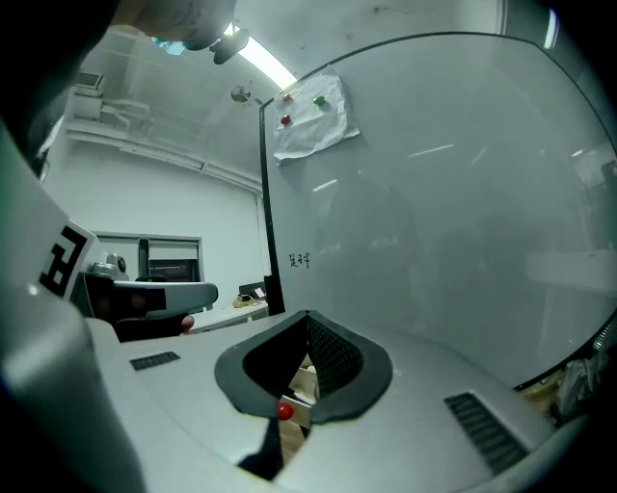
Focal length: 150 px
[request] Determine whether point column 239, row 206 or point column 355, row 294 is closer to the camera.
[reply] point column 355, row 294
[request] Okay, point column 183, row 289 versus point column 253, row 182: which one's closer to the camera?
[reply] point column 183, row 289
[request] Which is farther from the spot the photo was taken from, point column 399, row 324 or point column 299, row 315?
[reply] point column 399, row 324
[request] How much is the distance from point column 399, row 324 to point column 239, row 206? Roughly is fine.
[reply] approx. 2.90 meters
